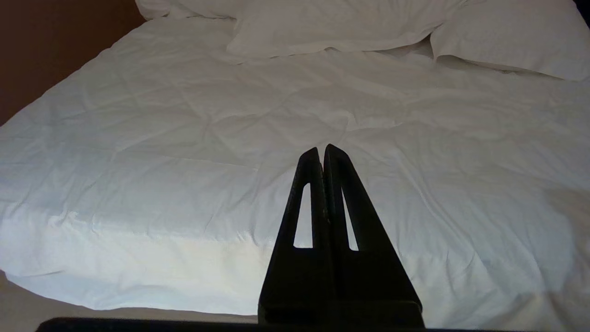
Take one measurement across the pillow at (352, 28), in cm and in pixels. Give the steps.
True size ~ 60.1 cm
Endpoints: (235, 28), (434, 28)
Size in pixels = 434 - 235 = 199 px
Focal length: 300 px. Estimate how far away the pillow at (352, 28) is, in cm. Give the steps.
Depth = focal length * true size / size in pixels = 300 * 60.1 / 199 = 90.6 cm
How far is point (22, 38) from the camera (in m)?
1.42
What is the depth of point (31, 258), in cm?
61.7
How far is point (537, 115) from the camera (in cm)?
67.5
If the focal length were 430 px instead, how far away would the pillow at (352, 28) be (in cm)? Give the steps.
Depth = focal length * true size / size in pixels = 430 * 60.1 / 199 = 129.9 cm
